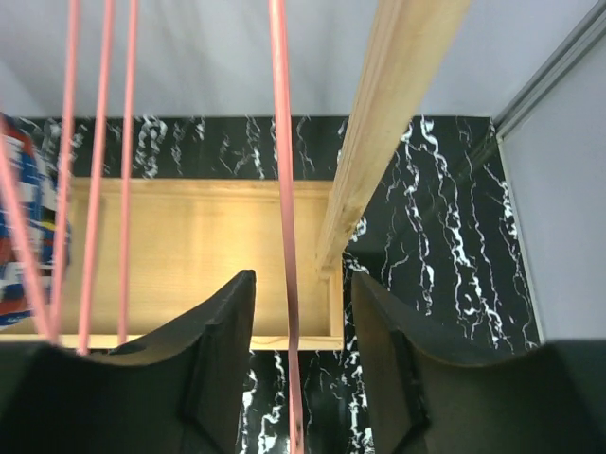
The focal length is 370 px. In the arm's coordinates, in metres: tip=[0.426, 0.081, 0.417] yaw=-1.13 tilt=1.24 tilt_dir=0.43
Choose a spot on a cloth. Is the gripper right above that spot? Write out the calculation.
Cloth: at (36, 177)
Going straight down, the gripper lands at: (302, 345)
Error right in the picture ≈ -0.306 m
Error up in the picture ≈ 0.178 m
Picture right, in the arm's axes = (cos(yaw), sin(yaw)) = (cos(-1.13), sin(-1.13)) = (0.427, -0.904)
Picture up, in the arm's axes = (-sin(yaw), cos(yaw)) = (0.904, 0.427)
Move = error right · picture right + error up · picture up = -0.306 · (0.427, -0.904) + 0.178 · (0.904, 0.427) = (0.030, 0.353) m
Target = tip + move = (0.426, 0.081) + (0.030, 0.353) = (0.456, 0.434) m
Distance to move = √(0.030² + 0.353²) = 0.354 m
Lined up (within 0.02 m)? 0.354 ≥ 0.02, so no
